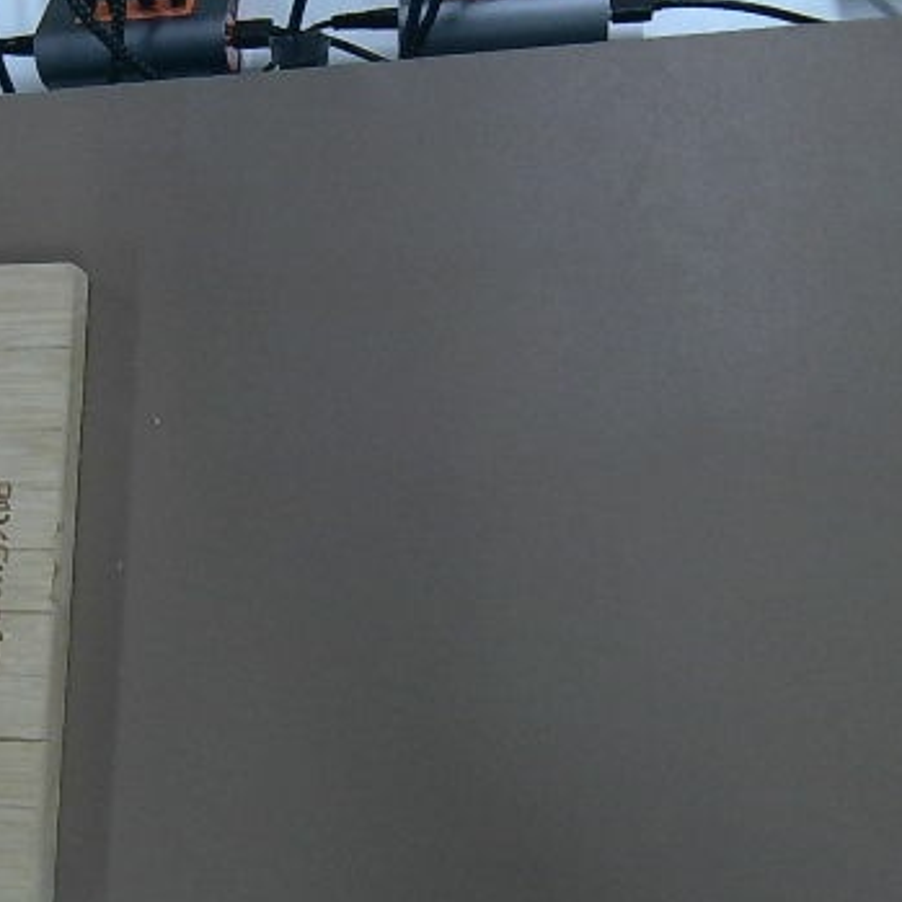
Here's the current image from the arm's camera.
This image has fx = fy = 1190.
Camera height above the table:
42.0 cm
